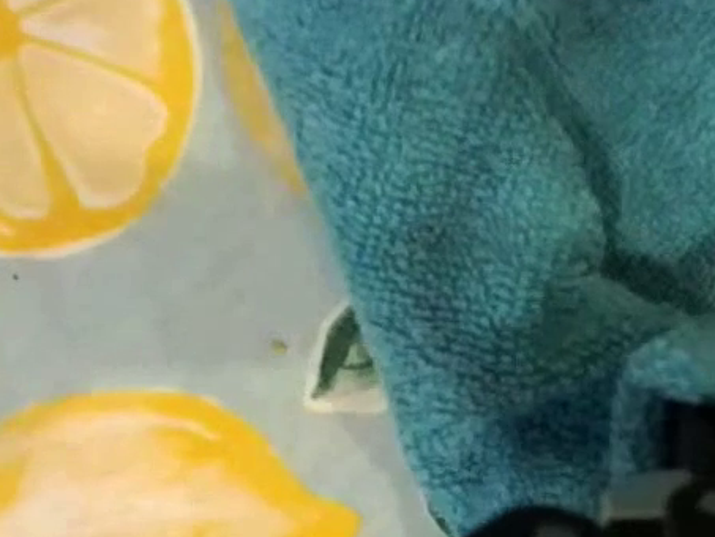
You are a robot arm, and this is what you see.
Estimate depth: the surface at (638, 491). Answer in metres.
From where the picture was taken, the surface at (638, 491) is about 0.136 metres away.
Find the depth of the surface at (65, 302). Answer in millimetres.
The estimated depth of the surface at (65, 302) from the camera is 229 millimetres.
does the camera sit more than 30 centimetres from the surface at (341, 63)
No
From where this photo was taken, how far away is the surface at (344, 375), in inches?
The surface at (344, 375) lies at roughly 8.9 inches from the camera.
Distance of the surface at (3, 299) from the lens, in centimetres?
From where the picture was taken, the surface at (3, 299) is about 23.0 centimetres away.
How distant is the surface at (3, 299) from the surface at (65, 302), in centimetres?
The distance from the surface at (65, 302) to the surface at (3, 299) is 1.1 centimetres.
